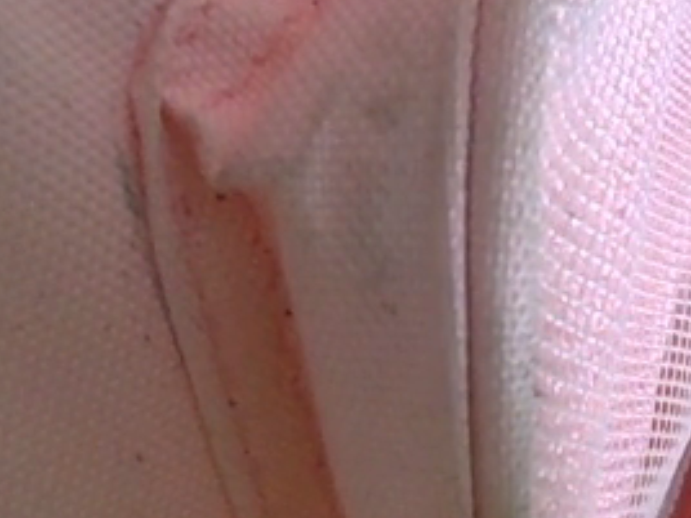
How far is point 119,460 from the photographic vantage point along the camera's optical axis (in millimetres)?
80

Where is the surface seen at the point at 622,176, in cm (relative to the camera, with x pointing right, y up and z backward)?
(2.2, 0.7, -7.9)

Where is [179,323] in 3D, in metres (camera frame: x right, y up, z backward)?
(-0.012, -0.005, -0.078)

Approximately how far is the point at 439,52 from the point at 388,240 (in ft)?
0.043

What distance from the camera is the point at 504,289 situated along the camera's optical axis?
0.070 meters

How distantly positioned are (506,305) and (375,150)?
14 mm

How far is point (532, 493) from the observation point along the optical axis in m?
0.073

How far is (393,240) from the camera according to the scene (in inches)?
2.78

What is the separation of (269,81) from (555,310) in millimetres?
26

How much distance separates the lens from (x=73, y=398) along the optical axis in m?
0.078

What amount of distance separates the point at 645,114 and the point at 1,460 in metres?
0.057

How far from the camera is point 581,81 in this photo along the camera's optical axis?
7.3 cm

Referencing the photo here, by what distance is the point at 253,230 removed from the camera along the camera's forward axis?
0.077 metres

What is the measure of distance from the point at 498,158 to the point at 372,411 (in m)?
0.021

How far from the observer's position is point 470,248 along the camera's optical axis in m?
0.070

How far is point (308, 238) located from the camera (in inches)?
2.88

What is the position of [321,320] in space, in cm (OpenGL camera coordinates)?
(-0.2, -0.5, -7.5)

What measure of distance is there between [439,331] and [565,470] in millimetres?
16
